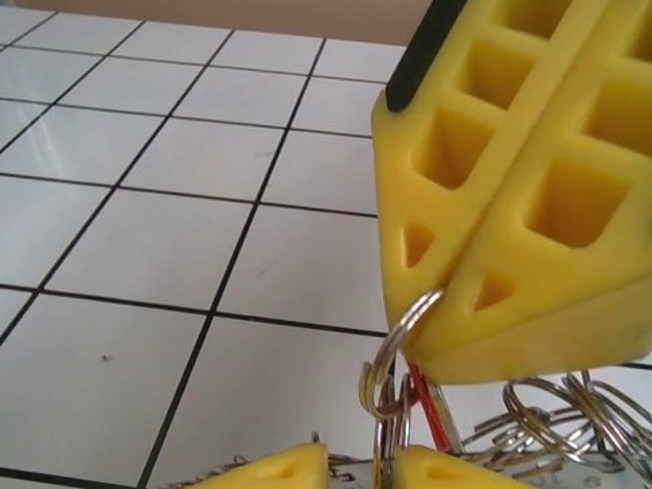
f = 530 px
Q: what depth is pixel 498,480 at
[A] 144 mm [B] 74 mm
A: B
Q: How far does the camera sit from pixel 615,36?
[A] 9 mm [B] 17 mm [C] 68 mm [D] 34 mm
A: C
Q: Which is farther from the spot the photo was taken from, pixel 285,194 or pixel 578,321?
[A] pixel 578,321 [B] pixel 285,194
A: B
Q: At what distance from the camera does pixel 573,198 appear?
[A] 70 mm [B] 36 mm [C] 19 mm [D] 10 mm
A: A
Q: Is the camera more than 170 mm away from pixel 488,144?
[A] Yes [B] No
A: B
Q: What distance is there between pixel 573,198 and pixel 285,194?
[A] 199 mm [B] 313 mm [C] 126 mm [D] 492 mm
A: B
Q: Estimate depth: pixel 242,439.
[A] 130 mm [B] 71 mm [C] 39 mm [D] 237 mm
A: D
